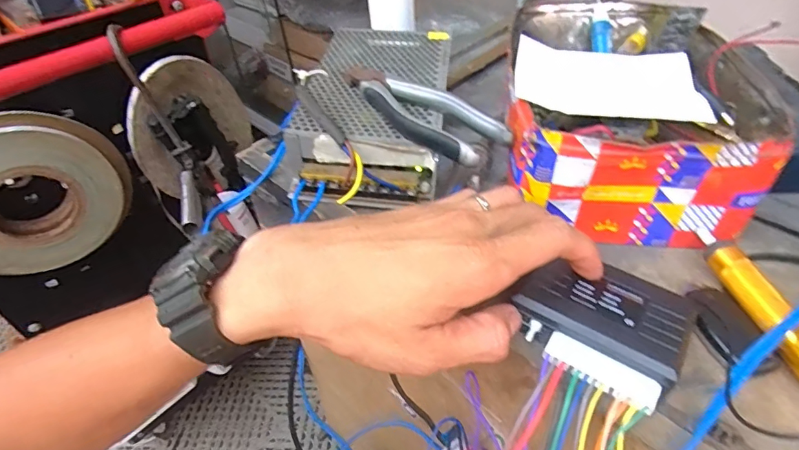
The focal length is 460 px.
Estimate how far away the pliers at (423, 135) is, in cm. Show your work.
Opposite edges: (347, 70), (509, 145)
Real size across the line of sight ≈ 13.1 cm
Size in pixels = √((509 - 347)² + (145 - 70)²) = 179 px
Distance = focal length × real size / size in pixels = 460 × 13.1 / 179 = 33.7 cm
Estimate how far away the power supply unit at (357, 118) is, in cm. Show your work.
Opposite edges: (368, 29), (368, 209)
Real size across the line of sight ≈ 15.1 cm
Size in pixels = 209 - 29 = 180 px
Distance = focal length × real size / size in pixels = 460 × 15.1 / 180 = 38.6 cm
